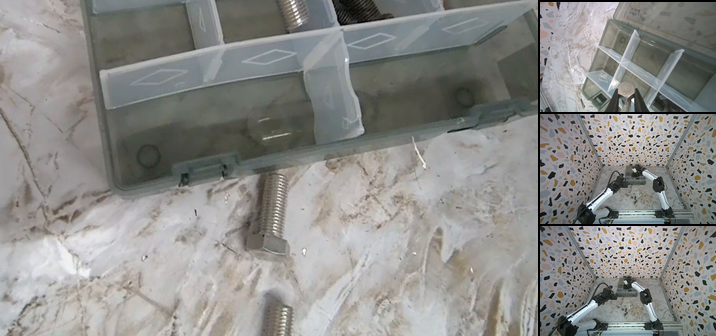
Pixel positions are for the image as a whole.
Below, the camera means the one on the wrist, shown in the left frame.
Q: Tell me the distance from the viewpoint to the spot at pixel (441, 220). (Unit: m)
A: 0.33 m
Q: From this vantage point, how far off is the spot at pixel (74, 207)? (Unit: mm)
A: 249 mm
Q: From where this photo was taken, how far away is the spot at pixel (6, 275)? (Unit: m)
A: 0.23 m
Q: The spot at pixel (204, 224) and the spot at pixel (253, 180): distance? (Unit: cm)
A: 4 cm
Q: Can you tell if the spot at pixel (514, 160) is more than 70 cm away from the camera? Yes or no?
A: no
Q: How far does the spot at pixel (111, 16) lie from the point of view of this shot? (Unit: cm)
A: 28 cm
